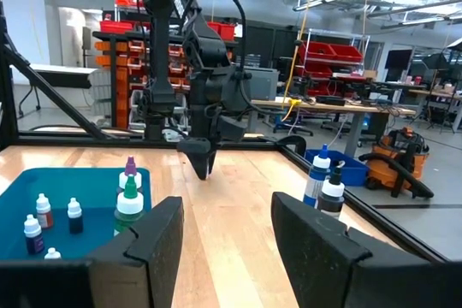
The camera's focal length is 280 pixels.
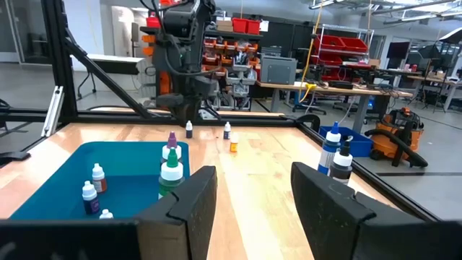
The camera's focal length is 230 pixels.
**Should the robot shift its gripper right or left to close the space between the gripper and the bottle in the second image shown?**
Left

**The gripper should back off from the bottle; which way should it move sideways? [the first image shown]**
Right

